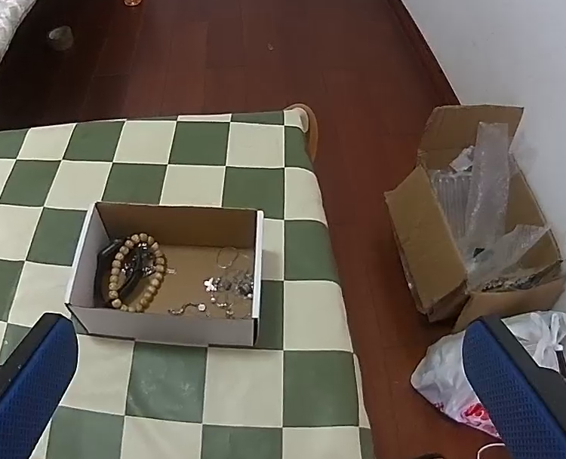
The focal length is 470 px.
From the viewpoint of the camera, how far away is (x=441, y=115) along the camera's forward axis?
88.2cm

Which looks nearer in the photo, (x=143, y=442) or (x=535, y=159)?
(x=143, y=442)

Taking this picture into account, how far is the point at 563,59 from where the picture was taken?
0.769m

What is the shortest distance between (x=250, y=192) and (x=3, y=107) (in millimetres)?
1133

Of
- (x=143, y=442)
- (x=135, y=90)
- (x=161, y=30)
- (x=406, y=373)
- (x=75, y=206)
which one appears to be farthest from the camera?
(x=161, y=30)

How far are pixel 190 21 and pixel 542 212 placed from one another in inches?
52.32

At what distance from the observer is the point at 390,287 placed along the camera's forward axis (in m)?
1.008

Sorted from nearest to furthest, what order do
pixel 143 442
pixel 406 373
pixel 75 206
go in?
pixel 143 442
pixel 75 206
pixel 406 373

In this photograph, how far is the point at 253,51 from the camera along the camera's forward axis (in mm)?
1465

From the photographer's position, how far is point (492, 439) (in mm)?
807

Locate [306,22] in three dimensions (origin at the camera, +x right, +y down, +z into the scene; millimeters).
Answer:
(91, -754, 1587)

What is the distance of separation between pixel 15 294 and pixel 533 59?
3.452 feet

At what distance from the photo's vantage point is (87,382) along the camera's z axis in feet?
1.375

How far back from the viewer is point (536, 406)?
76 mm

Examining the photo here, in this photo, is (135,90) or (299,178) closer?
(299,178)

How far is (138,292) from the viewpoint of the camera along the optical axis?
0.479 metres

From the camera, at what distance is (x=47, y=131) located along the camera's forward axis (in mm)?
604

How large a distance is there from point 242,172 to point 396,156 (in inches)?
29.82

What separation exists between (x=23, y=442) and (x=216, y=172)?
520mm

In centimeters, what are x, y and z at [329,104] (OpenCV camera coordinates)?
(13.9, -36.8, 133.8)

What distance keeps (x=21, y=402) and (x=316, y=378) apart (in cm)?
39.2

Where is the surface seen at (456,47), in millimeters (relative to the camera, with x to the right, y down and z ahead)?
(517, -527, 1230)

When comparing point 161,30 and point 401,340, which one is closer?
point 401,340
